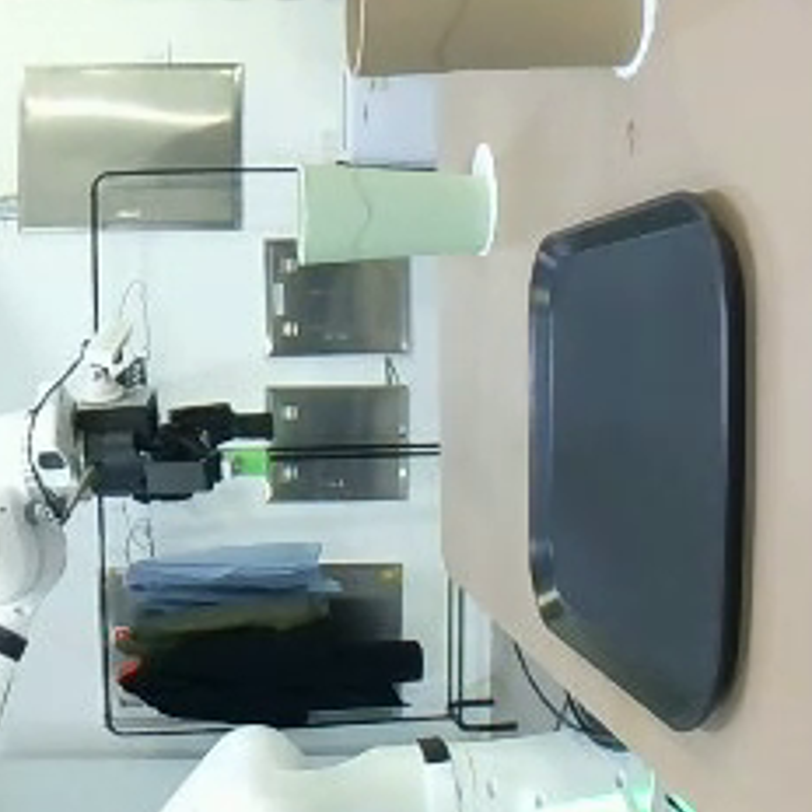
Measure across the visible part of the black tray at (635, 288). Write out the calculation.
Physical size ≈ 26.4 cm
Edge pixels: (637, 208), (637, 698)
Apparent size = 698 - 208 = 490 px
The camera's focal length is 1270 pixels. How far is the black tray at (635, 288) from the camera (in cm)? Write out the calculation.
Depth = focal length · physical size / apparent size = 1270 · 26.4 / 490 = 68.4 cm
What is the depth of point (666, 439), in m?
0.633
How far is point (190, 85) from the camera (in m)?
4.348
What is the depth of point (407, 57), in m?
0.646
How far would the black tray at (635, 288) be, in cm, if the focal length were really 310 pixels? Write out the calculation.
Depth = focal length · physical size / apparent size = 310 · 26.4 / 490 = 16.7 cm
